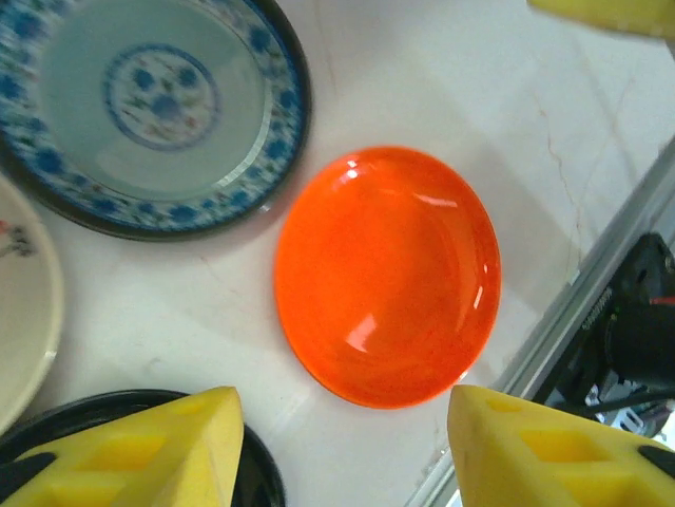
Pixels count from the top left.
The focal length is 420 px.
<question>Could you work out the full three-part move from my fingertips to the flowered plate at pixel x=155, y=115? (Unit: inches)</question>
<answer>3.7 to the left, 1.8 up, 5.7 forward</answer>
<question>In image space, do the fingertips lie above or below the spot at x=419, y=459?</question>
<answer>Above.</answer>
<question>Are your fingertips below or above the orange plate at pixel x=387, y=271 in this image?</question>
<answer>Below.</answer>
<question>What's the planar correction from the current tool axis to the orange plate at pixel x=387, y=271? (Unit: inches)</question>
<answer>1.1 to the right, 1.9 down</answer>
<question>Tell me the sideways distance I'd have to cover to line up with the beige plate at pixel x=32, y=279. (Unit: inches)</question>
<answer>5.2 to the left</answer>
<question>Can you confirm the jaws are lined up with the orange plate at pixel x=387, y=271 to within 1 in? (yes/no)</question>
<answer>No.</answer>
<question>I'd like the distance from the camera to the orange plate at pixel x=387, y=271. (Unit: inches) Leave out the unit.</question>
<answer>9.9</answer>
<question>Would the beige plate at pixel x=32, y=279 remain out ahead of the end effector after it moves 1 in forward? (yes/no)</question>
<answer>Yes.</answer>
